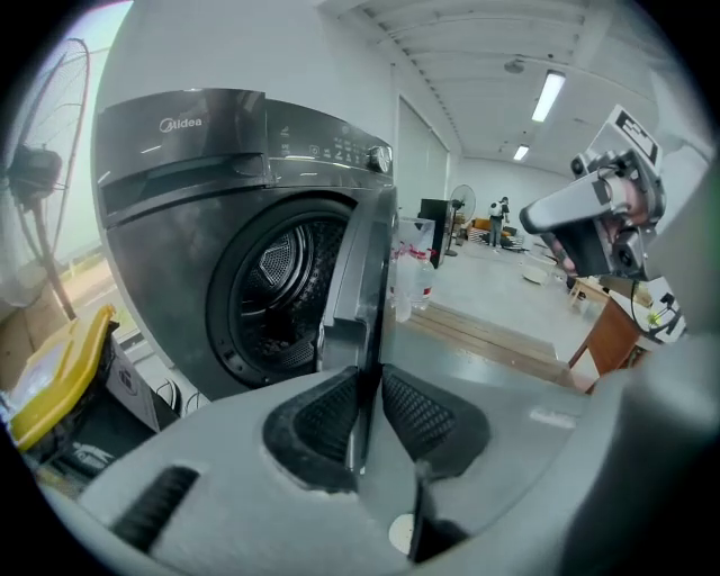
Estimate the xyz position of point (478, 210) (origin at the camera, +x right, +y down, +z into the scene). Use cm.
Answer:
(355.2, -232.1, 448.7)

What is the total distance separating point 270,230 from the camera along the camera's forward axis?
226mm

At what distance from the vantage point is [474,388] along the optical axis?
2.173 feet

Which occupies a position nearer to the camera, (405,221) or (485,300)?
(405,221)

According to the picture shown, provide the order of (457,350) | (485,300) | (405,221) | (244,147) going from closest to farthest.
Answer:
1. (244,147)
2. (457,350)
3. (405,221)
4. (485,300)

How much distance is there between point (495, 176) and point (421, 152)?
3.358 meters

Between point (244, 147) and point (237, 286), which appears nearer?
point (244, 147)

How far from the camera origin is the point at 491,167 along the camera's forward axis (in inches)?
150.13

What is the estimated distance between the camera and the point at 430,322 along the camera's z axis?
1.193 meters

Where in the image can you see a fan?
[44,181]

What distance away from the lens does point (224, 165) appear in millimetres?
137

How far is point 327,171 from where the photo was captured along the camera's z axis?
26.1 cm

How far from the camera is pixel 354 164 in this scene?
0.305 metres

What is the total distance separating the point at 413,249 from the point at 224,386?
1574mm

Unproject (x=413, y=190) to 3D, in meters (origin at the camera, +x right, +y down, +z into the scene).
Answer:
(0.814, -1.592, 2.590)

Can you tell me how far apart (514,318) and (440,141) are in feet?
13.548

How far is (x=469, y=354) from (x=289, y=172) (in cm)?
114.0

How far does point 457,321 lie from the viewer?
4.094ft
